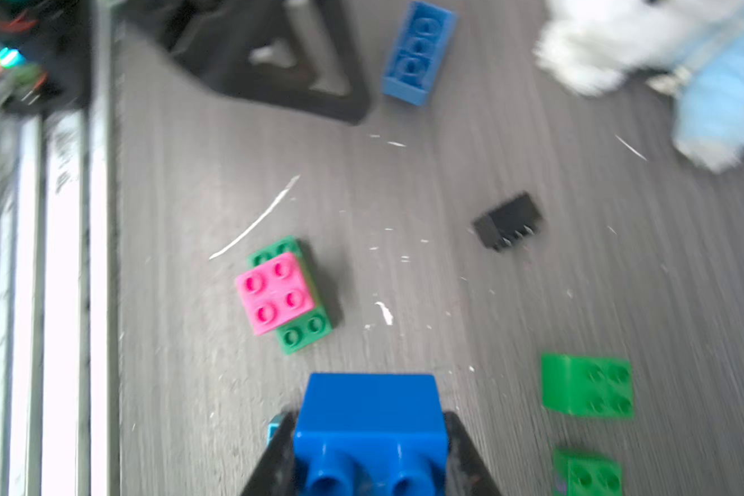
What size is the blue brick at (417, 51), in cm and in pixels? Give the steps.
Physical size ≈ 7.1 cm
Opposite edges: (400, 99), (435, 6)
Size in pixels = √((435 − 400)² + (99 − 6)²) = 99 px
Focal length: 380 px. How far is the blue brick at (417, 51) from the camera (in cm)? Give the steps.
Depth = focal length × physical size / size in pixels = 380 × 7.1 / 99 = 27.3 cm
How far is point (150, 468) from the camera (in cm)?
23.7
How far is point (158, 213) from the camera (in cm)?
26.9
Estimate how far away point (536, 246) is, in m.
0.264
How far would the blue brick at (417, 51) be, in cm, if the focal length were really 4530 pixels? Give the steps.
Depth = focal length × physical size / size in pixels = 4530 × 7.1 / 99 = 324.9 cm
